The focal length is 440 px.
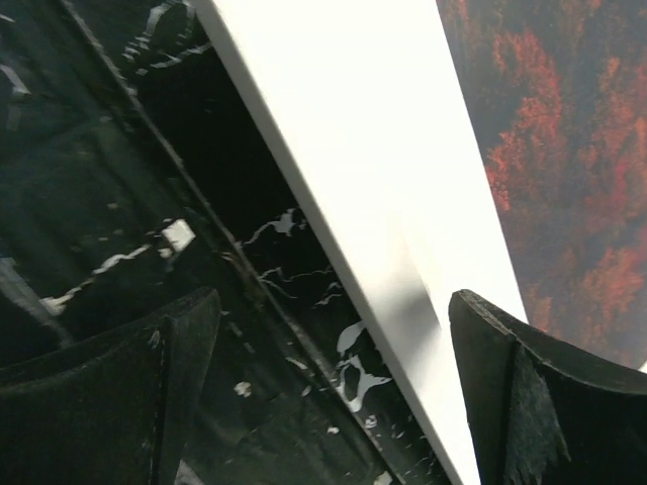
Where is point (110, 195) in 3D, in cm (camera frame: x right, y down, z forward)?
(-8.3, -1.8, 17.8)

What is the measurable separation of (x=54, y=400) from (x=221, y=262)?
124 mm

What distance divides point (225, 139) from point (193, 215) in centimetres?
3.5

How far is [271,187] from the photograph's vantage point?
198 mm

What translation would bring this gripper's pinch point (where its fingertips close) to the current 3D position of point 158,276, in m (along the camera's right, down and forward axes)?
(-0.071, -0.005, 0.036)

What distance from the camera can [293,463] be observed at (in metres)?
0.209

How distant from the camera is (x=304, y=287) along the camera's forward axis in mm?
205

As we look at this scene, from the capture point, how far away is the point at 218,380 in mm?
196

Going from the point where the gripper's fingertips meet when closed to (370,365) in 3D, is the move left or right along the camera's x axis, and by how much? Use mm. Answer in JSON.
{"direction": "right", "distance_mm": 21}

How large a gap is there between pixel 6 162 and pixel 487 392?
0.180 meters

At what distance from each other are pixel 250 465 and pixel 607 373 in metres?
0.174

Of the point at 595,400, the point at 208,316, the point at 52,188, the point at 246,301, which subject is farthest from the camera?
the point at 246,301

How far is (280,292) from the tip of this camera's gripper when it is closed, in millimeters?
57

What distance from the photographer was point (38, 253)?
0.561ft

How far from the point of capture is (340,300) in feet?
0.691

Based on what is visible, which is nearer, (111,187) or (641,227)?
(111,187)

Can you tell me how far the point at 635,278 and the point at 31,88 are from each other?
1.067 ft

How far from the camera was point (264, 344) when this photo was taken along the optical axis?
0.660ft

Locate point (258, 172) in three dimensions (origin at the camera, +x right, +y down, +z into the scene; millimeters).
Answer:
(-28, -31, 195)

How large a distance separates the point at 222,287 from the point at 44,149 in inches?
3.33

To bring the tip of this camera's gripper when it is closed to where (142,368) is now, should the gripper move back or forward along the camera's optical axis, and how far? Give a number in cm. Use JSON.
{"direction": "back", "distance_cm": 5.1}

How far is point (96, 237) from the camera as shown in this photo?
0.177m

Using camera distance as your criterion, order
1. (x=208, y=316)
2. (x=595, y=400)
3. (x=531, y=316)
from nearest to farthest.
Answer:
(x=595, y=400), (x=208, y=316), (x=531, y=316)

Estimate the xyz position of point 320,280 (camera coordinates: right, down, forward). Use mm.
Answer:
(-1, 18, 207)

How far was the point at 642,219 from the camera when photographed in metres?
0.251

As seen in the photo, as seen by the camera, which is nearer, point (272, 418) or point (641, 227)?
point (272, 418)

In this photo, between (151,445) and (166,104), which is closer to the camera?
(151,445)
